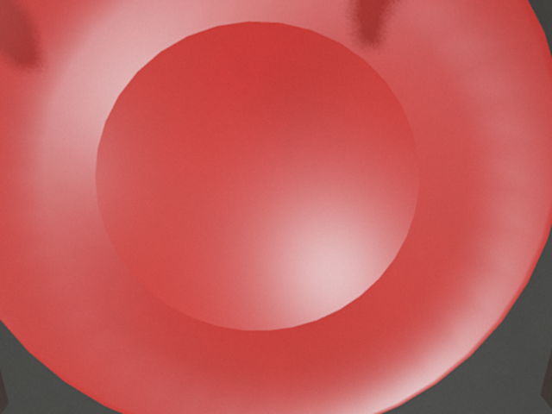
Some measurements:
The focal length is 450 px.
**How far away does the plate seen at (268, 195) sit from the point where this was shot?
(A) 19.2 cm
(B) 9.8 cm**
A

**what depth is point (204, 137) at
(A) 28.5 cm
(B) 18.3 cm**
B

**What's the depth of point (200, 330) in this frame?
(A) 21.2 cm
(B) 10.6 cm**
A

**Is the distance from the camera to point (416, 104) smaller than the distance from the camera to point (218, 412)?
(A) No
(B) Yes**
B

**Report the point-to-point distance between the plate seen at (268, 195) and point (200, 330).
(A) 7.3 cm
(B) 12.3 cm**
A

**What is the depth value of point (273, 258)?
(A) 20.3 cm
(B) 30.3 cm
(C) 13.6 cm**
A

